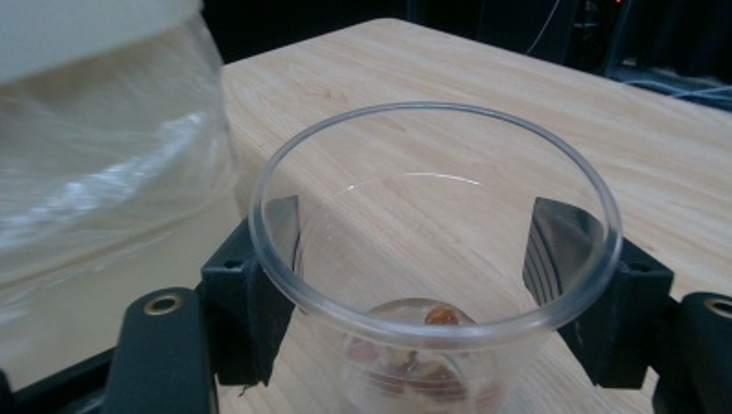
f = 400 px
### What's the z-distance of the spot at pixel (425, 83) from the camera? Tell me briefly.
Approximately 0.371m.

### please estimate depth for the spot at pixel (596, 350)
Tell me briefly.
Roughly 0.074m.

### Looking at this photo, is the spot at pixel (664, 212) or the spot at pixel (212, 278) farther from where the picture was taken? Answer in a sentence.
The spot at pixel (664, 212) is more distant.

